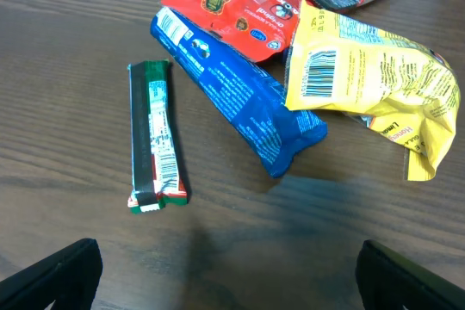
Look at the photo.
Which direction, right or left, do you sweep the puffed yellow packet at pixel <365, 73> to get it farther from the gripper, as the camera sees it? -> right
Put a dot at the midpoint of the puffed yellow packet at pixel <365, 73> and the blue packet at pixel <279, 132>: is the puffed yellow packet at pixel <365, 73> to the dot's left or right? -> right
